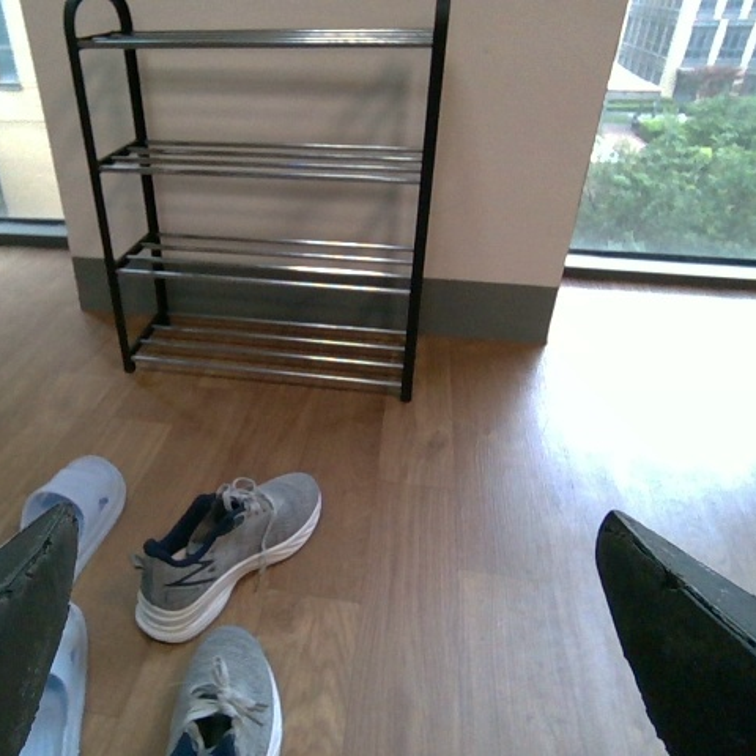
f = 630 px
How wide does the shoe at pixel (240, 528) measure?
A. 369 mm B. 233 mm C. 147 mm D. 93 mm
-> D
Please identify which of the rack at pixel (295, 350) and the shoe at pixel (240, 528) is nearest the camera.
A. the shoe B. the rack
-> A
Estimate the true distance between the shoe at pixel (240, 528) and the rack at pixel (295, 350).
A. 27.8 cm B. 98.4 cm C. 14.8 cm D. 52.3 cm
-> D
